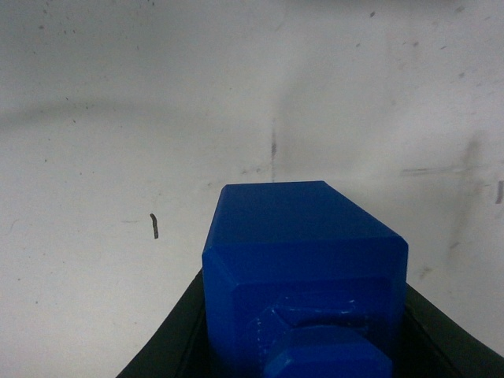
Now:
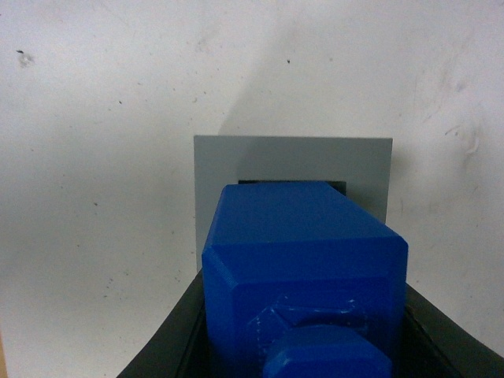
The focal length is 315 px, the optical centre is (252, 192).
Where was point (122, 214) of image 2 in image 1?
out of view
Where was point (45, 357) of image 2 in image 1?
out of view
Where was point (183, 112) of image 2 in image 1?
out of view
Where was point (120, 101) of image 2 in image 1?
out of view
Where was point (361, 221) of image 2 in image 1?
on the gripper
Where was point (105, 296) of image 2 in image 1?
[44, 29]
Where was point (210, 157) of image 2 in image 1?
out of view
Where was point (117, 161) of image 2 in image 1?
out of view
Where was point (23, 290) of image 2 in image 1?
out of view
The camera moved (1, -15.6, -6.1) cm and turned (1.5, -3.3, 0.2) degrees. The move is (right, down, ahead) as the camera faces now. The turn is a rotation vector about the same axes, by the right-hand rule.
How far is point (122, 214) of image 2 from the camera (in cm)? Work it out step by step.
Same point in image 1: out of view, so can't triangulate
Estimated depth ≈ 22.1 cm
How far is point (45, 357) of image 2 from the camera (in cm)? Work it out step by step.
Same point in image 1: out of view, so can't triangulate
Estimated depth ≈ 23.3 cm
